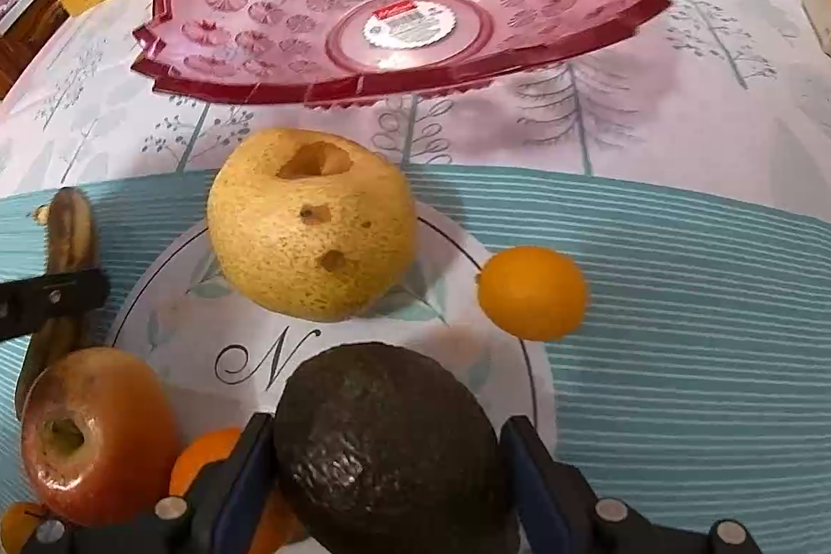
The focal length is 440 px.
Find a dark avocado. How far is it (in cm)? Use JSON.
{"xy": [396, 467], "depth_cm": 9.3}
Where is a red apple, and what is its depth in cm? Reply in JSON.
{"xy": [98, 437], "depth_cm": 11.2}
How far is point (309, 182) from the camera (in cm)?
12.2
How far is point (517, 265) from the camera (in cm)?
13.3
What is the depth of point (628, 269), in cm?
15.1
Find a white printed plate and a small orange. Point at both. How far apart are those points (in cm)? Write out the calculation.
White printed plate: at (503, 358), depth ≈ 15.0 cm
Small orange: at (532, 292), depth ≈ 12.9 cm
Difference in the image plane ≈ 2.3 cm
Depth difference = 15.0 − 12.9 = 2.1 cm
Distance = √(difference in the image plane² + depth difference²) = √(2.3² + 2.1²) = 3.1 cm
